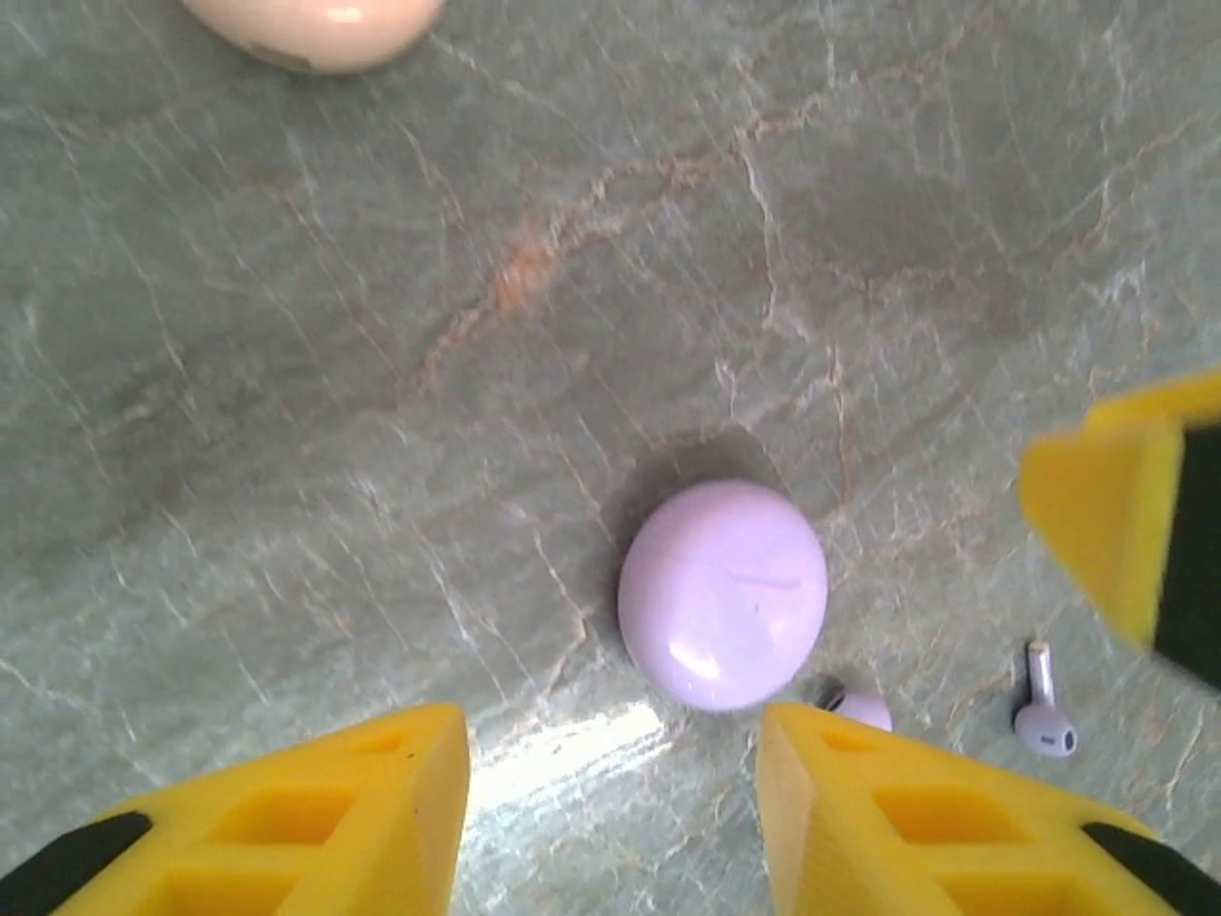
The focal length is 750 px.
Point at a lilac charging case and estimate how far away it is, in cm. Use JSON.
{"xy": [722, 581], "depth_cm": 15.1}
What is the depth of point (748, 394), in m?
0.176
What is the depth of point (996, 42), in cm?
20.4
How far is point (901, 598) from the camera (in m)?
0.205
